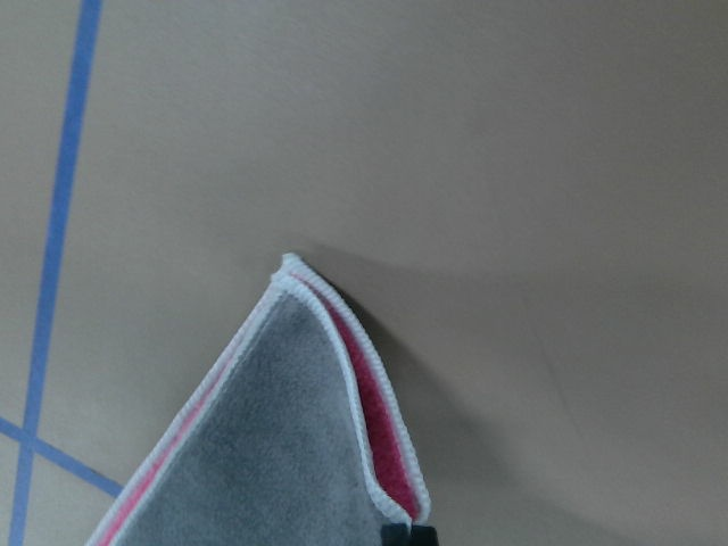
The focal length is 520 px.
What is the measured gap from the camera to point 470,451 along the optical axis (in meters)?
0.216

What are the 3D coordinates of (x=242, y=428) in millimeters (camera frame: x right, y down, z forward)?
(-52, 68, 227)

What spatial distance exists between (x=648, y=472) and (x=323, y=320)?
0.449 feet

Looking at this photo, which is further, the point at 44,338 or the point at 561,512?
the point at 44,338

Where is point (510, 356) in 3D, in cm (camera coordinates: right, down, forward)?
(5.6, 3.3, 20.2)

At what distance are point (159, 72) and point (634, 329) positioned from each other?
209 millimetres

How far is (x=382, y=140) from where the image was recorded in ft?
0.644

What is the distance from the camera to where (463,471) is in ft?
0.718

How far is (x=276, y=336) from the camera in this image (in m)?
0.220

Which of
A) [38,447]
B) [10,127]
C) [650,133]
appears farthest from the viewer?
[38,447]

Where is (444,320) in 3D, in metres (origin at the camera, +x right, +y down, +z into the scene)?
(0.031, 0.019, 0.206)

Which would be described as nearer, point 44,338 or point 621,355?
point 621,355

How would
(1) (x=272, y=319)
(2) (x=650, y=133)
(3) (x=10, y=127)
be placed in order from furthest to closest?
(3) (x=10, y=127) > (1) (x=272, y=319) > (2) (x=650, y=133)

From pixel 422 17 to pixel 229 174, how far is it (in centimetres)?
9.7

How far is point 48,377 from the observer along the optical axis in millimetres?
274

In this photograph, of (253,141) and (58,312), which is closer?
(253,141)

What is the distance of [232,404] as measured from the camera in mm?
230

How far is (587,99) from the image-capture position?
174 millimetres

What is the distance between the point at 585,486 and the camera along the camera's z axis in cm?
20.6

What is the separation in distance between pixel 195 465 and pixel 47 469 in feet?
0.406

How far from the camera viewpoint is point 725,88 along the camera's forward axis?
0.163 meters

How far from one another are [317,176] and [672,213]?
12.7 centimetres

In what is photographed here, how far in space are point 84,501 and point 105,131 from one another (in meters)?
0.201
